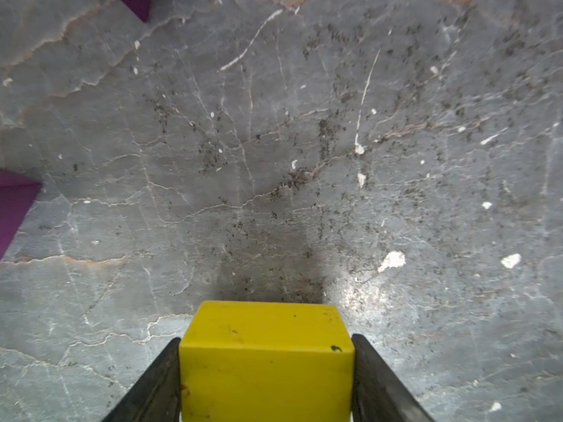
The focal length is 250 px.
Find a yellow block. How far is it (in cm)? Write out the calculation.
Location: (266, 357)
Edge pixels: (179, 361), (353, 368)
Span in the image = √((353 - 179)² + (368 - 361)²) = 174 px
Real span ≈ 5.4 cm
Depth = focal length · real span / span in the image = 250 · 5.4 / 174 = 7.8 cm
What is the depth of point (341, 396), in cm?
7.7
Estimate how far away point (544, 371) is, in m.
0.119
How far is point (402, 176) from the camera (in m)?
0.107
